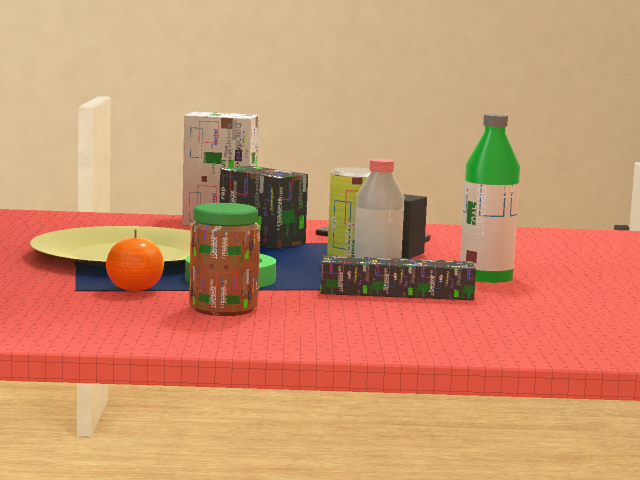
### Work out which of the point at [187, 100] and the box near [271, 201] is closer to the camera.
box near [271, 201]

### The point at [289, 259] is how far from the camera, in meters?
1.75

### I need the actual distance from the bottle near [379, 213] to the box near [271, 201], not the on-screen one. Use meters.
0.22

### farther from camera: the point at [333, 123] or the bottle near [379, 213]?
point at [333, 123]

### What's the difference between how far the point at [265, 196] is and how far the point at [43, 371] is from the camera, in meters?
0.54

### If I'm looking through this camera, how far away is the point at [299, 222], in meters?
1.84

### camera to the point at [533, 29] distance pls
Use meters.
5.13

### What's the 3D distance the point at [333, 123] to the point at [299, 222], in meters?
2.91

